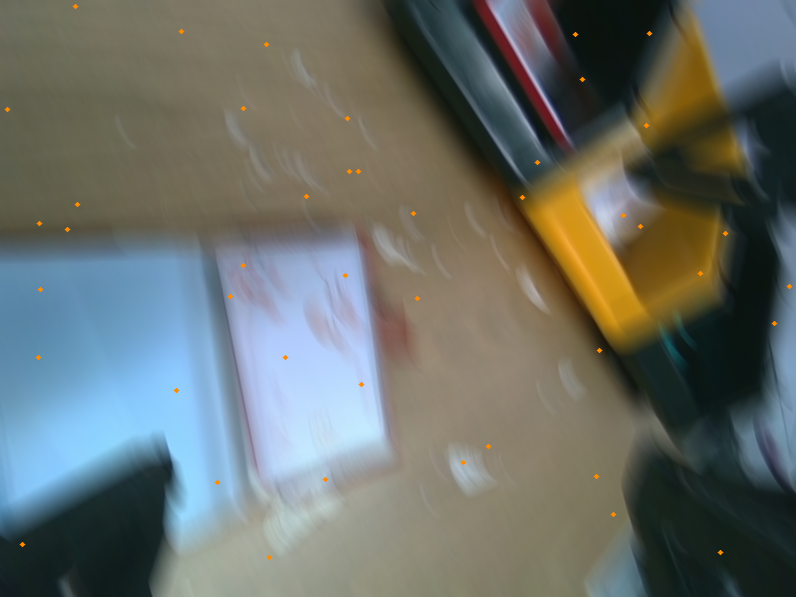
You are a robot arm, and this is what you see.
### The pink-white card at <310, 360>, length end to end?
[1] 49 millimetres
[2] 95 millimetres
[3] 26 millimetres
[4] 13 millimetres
2

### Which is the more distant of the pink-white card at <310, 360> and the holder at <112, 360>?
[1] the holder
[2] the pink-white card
2

